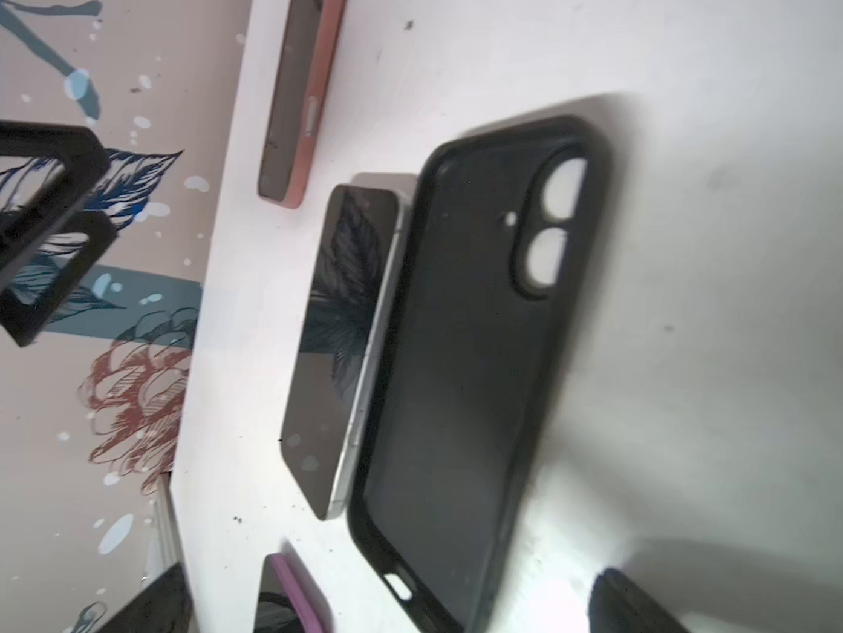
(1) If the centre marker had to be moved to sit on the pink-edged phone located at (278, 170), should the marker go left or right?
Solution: left
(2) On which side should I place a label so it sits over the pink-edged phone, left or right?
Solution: left
